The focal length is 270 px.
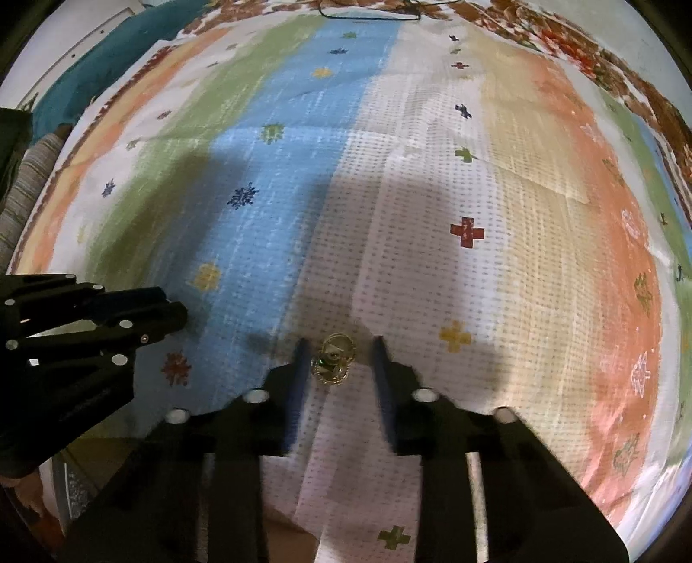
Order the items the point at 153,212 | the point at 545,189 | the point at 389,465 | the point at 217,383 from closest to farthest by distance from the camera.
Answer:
the point at 389,465 → the point at 217,383 → the point at 545,189 → the point at 153,212

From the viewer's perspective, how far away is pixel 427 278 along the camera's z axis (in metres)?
0.13

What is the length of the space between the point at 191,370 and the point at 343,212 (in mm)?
124

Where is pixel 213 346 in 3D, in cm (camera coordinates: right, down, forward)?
(-7.2, 3.4, 13.0)

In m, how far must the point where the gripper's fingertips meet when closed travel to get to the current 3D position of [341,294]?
0.03

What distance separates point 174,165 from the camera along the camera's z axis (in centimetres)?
18.0

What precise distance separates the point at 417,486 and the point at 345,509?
38mm

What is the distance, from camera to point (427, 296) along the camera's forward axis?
0.13m

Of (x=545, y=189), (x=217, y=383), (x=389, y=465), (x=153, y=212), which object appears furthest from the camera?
(x=153, y=212)

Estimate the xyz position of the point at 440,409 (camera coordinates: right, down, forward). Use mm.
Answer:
(29, 39, 72)

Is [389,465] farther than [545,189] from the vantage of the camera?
No

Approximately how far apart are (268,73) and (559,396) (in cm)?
37.8

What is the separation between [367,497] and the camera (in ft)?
0.32

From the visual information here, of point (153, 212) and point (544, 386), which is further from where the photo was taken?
point (153, 212)

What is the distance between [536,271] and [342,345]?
4.66 inches

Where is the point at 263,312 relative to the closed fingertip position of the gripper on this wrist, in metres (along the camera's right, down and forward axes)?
(-0.044, -0.021, 0.004)

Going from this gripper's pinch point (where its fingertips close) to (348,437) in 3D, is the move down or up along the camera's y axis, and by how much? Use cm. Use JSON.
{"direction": "down", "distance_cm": 3.6}

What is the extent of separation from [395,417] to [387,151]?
0.15 m

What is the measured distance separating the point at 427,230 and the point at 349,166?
6.5 cm

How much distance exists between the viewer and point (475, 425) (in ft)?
0.22

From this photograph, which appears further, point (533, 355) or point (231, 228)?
point (231, 228)

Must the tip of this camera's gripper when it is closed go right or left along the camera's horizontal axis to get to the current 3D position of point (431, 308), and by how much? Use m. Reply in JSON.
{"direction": "right", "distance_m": 0.041}

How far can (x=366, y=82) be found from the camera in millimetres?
189

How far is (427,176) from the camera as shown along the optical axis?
0.493 ft

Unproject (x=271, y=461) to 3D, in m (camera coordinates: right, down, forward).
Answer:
(-0.037, 0.090, 0.109)

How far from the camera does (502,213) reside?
138 mm

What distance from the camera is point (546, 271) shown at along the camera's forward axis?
0.13 metres
